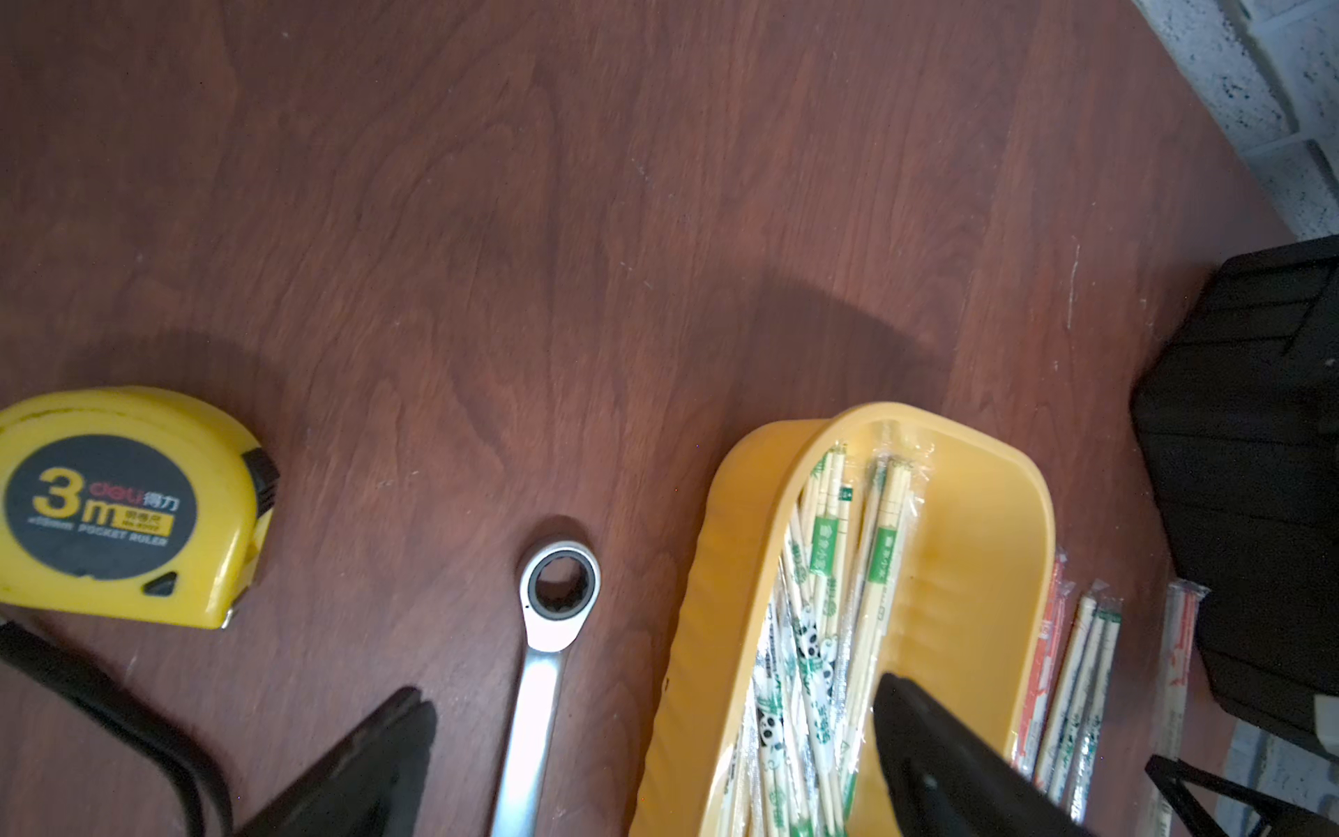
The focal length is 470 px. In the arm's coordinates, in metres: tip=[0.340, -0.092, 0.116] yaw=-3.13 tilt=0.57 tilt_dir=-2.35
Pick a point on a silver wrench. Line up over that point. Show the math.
Silver wrench: pixel (542, 653)
Spot straight below the gripper: (562, 548)
Offset right in the picture ≈ -0.007 m
Offset up in the picture ≈ -0.040 m
Picture right, in the arm's axes = (cos(yaw), sin(yaw)) = (cos(-3.13), sin(-3.13)) = (-1.000, -0.012)
Picture up, in the arm's axes = (-sin(yaw), cos(yaw)) = (0.012, -1.000)
Move = offset right × picture right + offset up × picture up = -0.007 × (-1.000, -0.012) + (-0.040) × (0.012, -1.000) = (0.007, 0.040) m
Goal = tip + move = (0.340, -0.092) + (0.007, 0.040) = (0.347, -0.052) m
Length of the move = √(0.007² + 0.040²) = 0.041 m
Lined up to begin with (within 0.02 m)? 0.041 ≥ 0.02, so no
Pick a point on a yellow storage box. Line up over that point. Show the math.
Yellow storage box: pixel (709, 615)
Spot straight below the gripper: (562, 548)
Offset right in the picture ≈ 0.051 m
Offset up in the picture ≈ -0.025 m
Picture right, in the arm's axes = (cos(yaw), sin(yaw)) = (cos(-3.13), sin(-3.13)) = (-1.000, -0.012)
Picture up, in the arm's axes = (-sin(yaw), cos(yaw)) = (0.012, -1.000)
Move = offset right × picture right + offset up × picture up = 0.051 × (-1.000, -0.012) + (-0.025) × (0.012, -1.000) = (-0.051, 0.024) m
Goal = tip + move = (0.340, -0.092) + (-0.051, 0.024) = (0.289, -0.068) m
Length of the move = √((-0.051)² + 0.024²) = 0.056 m
Lined up to begin with (within 0.02 m)? 0.056 ≥ 0.02, so no
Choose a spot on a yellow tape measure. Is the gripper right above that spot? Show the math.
Yellow tape measure: pixel (123, 507)
Spot straight below the gripper: (562, 548)
Offset right in the picture ≈ -0.112 m
Offset up in the picture ≈ 0.030 m
Picture right, in the arm's axes = (cos(yaw), sin(yaw)) = (cos(-3.13), sin(-3.13)) = (-1.000, -0.012)
Picture up, in the arm's axes = (-sin(yaw), cos(yaw)) = (0.012, -1.000)
Move = offset right × picture right + offset up × picture up = -0.112 × (-1.000, -0.012) + 0.030 × (0.012, -1.000) = (0.112, -0.029) m
Goal = tip + move = (0.340, -0.092) + (0.112, -0.029) = (0.452, -0.121) m
Length of the move = √(0.112² + (-0.029)²) = 0.116 m
Lined up (within 0.02 m)? 0.116 ≥ 0.02, so no
